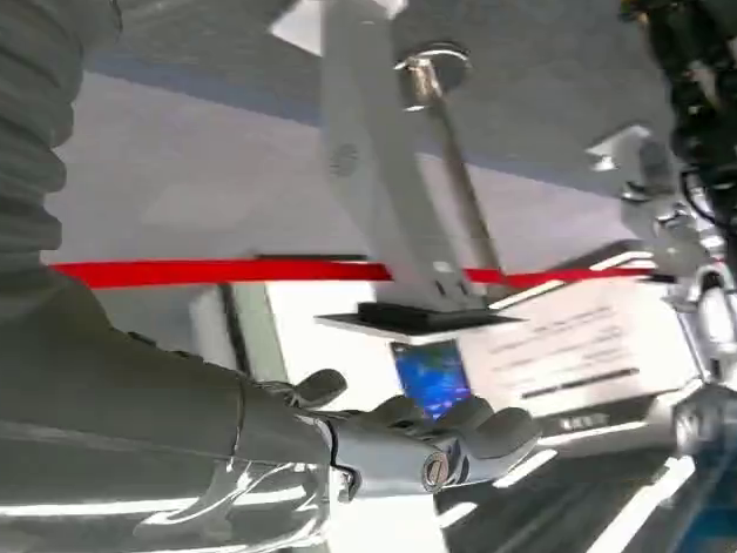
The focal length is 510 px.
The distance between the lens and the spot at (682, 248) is 1.45 m.
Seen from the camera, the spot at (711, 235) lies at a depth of 1.51 m.
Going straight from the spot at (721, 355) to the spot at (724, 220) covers 0.41 m.
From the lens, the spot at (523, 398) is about 7.14 m away.
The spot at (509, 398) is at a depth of 7.29 m.
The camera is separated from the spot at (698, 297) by 1.40 m.
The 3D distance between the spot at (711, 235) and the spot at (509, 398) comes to 6.16 m.
